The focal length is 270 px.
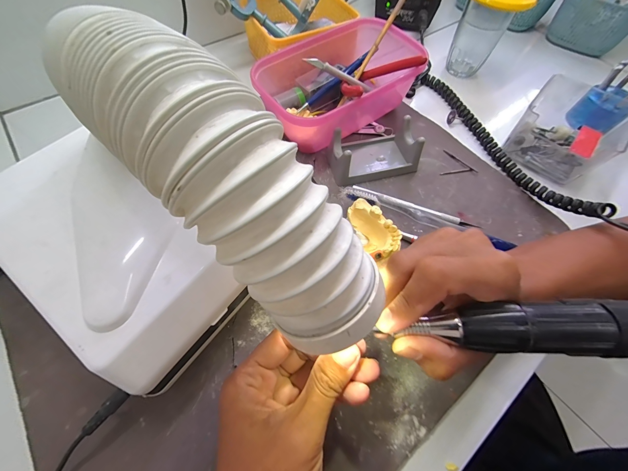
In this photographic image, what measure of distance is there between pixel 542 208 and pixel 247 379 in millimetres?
340

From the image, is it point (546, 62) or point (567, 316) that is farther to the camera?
point (546, 62)

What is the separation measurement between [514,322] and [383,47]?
364 mm

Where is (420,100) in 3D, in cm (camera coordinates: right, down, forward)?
(15.3, -19.4, 38.3)

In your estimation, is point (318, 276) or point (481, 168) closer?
point (318, 276)

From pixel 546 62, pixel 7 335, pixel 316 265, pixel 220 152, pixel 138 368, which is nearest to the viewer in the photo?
pixel 220 152

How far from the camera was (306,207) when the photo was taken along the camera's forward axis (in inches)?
4.02

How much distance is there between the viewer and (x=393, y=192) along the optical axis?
293 millimetres

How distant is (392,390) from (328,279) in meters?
0.146

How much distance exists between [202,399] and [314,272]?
164 millimetres

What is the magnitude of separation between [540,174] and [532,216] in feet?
0.224

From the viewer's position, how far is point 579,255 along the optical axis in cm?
21.6

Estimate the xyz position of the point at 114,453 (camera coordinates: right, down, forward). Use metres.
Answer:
(-0.136, 0.149, 0.182)

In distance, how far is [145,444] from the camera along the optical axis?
0.185 m

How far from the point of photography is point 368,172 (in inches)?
11.87

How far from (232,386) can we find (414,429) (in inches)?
5.38

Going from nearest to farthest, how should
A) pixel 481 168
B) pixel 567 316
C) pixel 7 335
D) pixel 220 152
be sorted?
pixel 220 152, pixel 567 316, pixel 7 335, pixel 481 168

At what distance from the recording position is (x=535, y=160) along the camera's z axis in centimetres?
31.5

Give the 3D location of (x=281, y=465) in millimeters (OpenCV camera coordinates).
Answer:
(-15, 108, 125)

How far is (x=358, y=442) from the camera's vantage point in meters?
0.188

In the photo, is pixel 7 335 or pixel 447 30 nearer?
pixel 7 335

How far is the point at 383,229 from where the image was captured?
0.777ft

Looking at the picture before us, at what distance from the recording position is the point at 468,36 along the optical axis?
374mm
